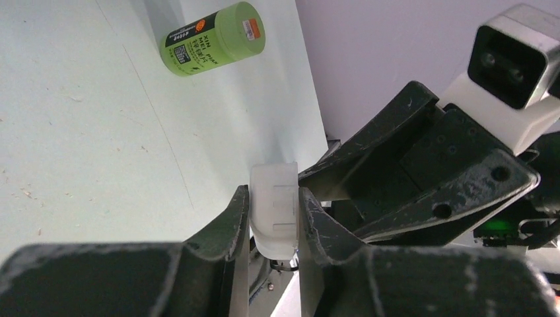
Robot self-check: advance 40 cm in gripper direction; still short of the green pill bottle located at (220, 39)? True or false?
false
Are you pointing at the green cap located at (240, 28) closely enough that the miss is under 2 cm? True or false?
false
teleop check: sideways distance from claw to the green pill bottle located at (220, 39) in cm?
5.6 cm left
